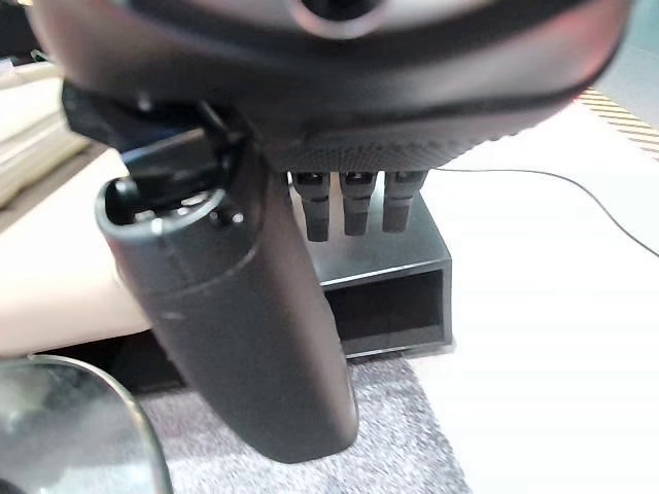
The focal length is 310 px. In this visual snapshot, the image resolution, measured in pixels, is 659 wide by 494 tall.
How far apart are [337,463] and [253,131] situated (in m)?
0.494

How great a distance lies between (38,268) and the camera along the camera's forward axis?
17.65 inches

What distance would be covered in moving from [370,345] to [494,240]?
1.311 feet

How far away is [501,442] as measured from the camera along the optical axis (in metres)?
0.405

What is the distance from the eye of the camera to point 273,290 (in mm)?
63

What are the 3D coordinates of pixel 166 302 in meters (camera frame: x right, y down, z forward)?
(-0.030, 0.008, 0.057)

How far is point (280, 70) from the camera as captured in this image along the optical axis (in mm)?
44

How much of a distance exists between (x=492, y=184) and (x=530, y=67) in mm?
919

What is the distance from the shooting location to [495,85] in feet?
0.155

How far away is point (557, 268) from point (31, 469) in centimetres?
73.9

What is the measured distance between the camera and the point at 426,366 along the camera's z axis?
510 mm

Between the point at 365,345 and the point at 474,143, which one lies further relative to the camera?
the point at 365,345

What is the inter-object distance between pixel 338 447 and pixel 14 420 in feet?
0.655

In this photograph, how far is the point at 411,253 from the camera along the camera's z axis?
0.442 meters

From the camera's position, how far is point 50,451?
6.13 inches

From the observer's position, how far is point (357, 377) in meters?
0.530

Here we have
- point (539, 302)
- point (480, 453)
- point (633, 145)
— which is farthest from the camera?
point (633, 145)

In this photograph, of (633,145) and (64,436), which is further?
(633,145)

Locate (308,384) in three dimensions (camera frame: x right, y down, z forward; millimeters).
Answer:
(-5, 33, 80)

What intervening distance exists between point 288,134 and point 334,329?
59mm

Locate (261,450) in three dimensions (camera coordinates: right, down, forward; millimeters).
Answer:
(-20, 57, 92)

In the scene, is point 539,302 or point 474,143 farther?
point 539,302

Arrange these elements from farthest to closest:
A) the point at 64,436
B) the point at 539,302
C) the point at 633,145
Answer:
the point at 633,145 > the point at 539,302 > the point at 64,436
